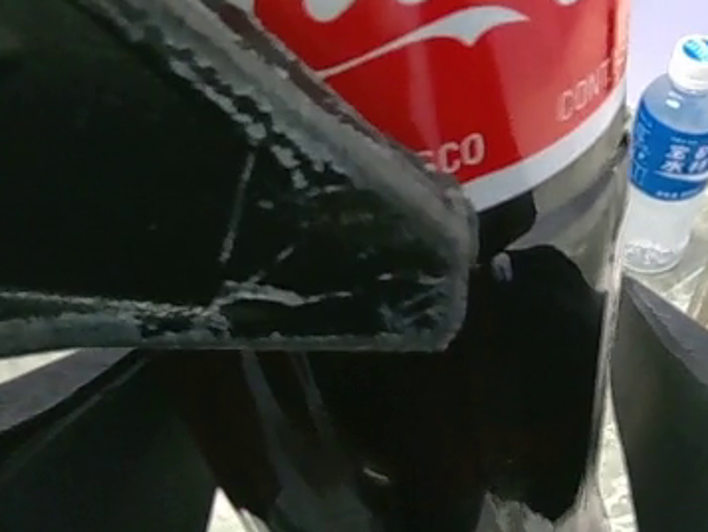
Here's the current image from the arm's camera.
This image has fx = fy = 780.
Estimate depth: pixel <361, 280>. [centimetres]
It's roughly 5.7 centimetres from the lens.
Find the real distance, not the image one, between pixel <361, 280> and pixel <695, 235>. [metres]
About 0.634 metres, straight-line.
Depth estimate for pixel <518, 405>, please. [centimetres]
It's roughly 9.3 centimetres from the lens.
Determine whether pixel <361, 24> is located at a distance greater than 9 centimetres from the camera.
No.
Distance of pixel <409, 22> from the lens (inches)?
About 2.4 inches.
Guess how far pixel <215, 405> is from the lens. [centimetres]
Estimated at 10.3 centimetres.
